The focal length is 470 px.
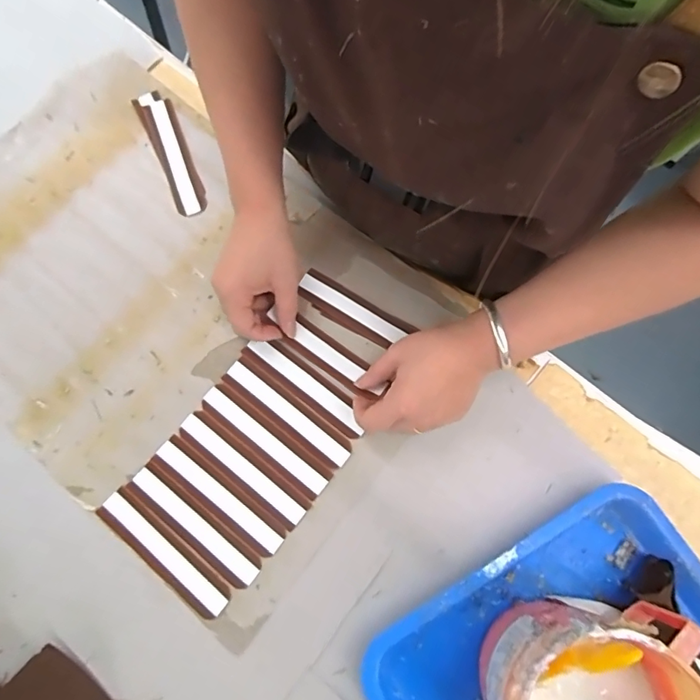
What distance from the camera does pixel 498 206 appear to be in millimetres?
239

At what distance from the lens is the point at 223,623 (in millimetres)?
394

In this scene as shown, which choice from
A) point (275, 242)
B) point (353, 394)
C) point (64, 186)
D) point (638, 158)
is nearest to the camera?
point (638, 158)

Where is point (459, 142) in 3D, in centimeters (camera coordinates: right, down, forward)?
(5.1, -9.7, 22.1)

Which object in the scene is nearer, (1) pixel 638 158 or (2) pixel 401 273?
(1) pixel 638 158

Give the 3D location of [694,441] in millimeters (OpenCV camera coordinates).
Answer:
(1048, 278, 1431)

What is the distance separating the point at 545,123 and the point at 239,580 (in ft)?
1.316

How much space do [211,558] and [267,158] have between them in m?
0.343

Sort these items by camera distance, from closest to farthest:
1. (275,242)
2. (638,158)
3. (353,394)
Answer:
1. (638,158)
2. (275,242)
3. (353,394)

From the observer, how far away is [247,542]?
1.366 ft

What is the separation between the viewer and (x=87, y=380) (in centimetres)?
45.0

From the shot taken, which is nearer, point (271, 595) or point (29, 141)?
point (271, 595)

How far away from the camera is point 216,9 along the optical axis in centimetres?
32.8

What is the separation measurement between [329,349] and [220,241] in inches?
6.40

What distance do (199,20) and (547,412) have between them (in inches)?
16.76

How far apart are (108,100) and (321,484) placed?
476mm

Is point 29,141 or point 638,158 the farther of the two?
point 29,141

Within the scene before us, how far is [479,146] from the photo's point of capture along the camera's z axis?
218mm

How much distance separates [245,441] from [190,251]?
0.671ft

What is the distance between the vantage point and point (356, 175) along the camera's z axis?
37.7 centimetres

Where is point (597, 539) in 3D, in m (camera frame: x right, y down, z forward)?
(0.217, 0.166, 0.412)

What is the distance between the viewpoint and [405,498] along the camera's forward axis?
0.424m

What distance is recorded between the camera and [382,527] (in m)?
0.417
